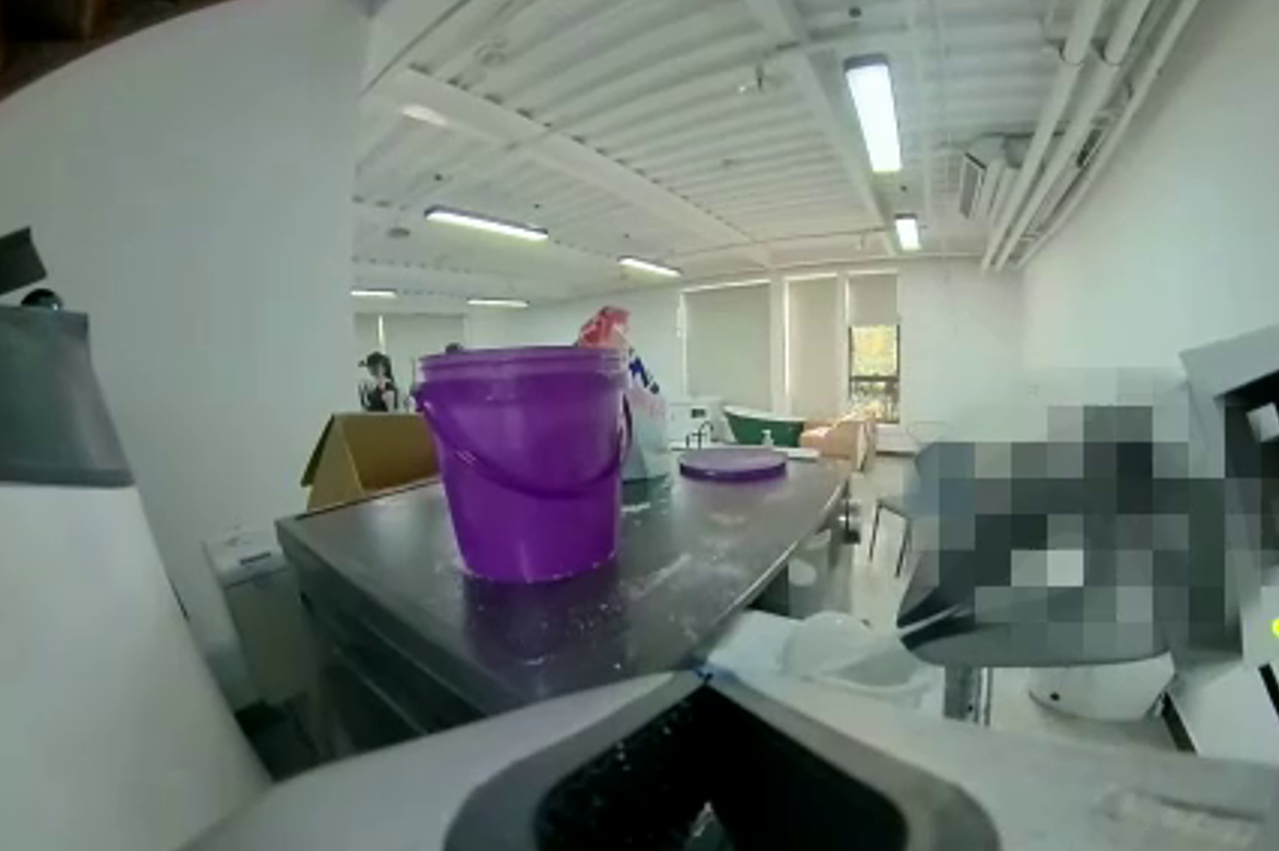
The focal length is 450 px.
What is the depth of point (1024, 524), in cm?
15.2
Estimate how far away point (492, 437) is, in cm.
28.1
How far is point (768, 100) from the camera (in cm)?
222.3
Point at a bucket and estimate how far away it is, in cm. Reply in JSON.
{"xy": [528, 425], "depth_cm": 28.5}
